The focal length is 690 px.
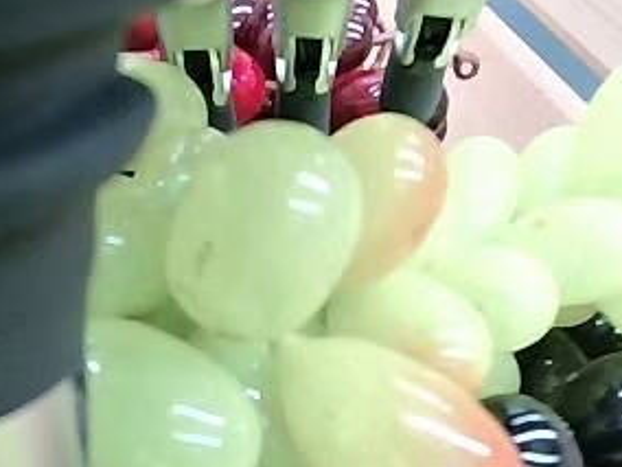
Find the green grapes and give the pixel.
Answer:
[281,222]

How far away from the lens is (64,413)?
0.062 m

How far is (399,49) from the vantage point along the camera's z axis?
159mm

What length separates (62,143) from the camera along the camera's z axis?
0.167 ft

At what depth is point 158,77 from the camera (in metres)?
0.150

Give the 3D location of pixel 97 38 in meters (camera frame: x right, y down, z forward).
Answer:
(-0.016, -0.015, 0.052)

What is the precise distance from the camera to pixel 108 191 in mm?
114

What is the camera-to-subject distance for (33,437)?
0.059m

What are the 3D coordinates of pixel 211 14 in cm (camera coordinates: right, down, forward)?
(-2.1, -4.5, 14.7)

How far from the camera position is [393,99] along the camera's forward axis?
17.0 centimetres

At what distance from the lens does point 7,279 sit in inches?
2.06
